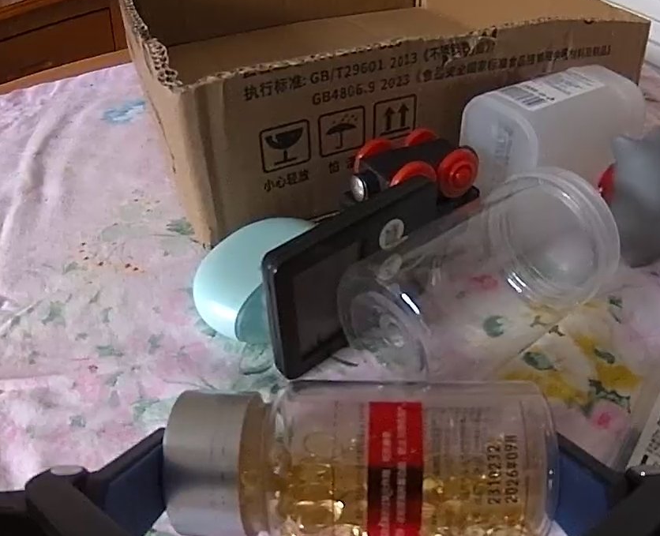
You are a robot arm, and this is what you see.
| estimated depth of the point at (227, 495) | 12.5 cm |
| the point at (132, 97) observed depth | 36.5 cm |
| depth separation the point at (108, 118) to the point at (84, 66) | 7.5 cm |
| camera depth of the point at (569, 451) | 12.1 cm |
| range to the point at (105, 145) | 32.0 cm |
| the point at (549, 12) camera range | 33.2 cm |
